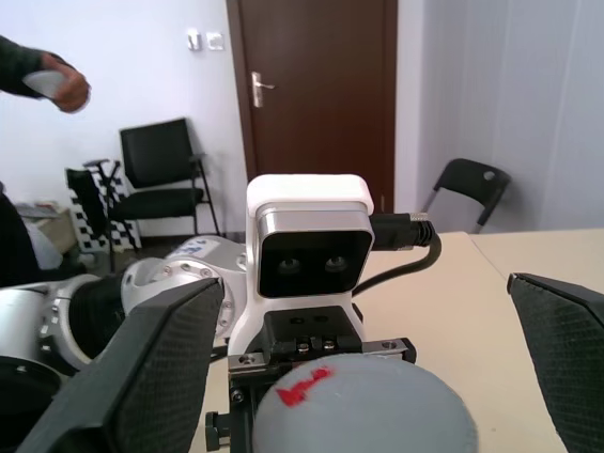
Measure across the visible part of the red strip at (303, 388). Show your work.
True size ≈ 1.2 cm
Endpoints: (281, 400), (332, 373)
Size in the image = sqrt((332 - 281)^2 + (400 - 373)^2) = 58 px
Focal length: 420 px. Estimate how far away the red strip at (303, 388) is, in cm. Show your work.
Distance = focal length * true size / size in the image = 420 * 1.2 / 58 = 8.7 cm
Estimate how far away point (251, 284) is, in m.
0.182
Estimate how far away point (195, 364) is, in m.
0.082
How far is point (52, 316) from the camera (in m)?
0.250
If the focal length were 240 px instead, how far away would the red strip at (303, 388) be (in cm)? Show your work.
Distance = focal length * true size / size in the image = 240 * 1.2 / 58 = 5.0 cm
